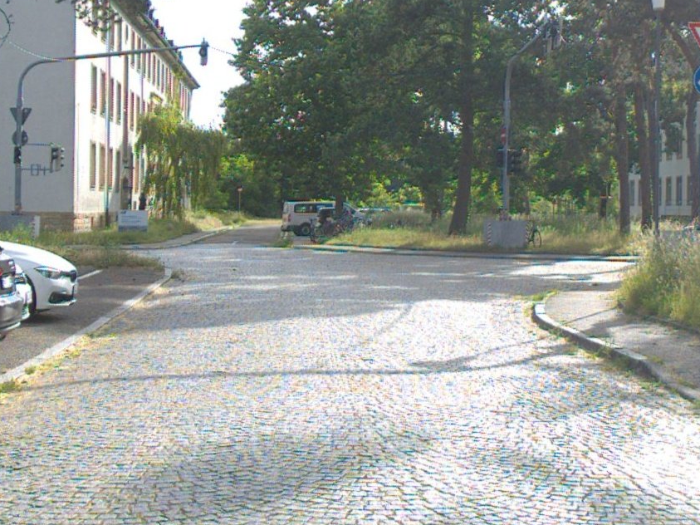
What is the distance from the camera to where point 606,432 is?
979 cm

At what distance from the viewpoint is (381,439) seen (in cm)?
908

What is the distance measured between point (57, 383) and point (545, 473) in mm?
5939

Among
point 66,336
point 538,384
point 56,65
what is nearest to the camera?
point 538,384

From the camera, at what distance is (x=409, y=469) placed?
8021 mm

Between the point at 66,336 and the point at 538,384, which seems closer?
the point at 538,384

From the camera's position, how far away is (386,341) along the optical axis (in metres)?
15.8

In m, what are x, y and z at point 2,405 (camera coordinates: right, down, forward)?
(-2.89, 1.13, 11.24)

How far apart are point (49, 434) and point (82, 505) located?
7.70 feet

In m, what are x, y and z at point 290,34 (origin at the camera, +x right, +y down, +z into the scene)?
(-3.00, -10.92, 66.90)

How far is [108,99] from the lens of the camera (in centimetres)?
6759

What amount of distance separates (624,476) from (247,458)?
2.32 metres

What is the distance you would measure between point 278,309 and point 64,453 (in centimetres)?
1237

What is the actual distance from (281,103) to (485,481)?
5749 cm

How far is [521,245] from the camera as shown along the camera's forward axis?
1866 inches

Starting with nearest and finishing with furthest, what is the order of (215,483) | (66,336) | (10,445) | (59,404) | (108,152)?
1. (215,483)
2. (10,445)
3. (59,404)
4. (66,336)
5. (108,152)

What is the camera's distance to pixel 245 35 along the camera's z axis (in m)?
66.6

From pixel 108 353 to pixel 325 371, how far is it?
125 inches

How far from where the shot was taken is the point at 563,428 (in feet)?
31.9

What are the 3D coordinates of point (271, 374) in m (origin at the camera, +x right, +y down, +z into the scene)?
(-0.74, 1.00, 12.70)

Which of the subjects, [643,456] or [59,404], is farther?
[59,404]

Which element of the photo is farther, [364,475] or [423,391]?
[423,391]

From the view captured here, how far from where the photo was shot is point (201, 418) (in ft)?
33.1
